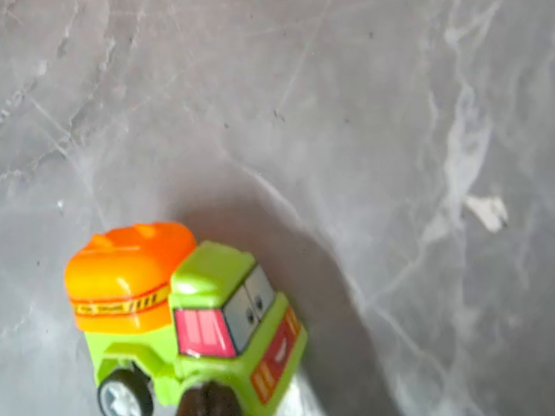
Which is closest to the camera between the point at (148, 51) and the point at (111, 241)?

point at (111, 241)

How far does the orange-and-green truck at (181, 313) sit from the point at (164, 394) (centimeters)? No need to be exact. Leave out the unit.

2

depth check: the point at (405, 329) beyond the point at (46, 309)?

No.

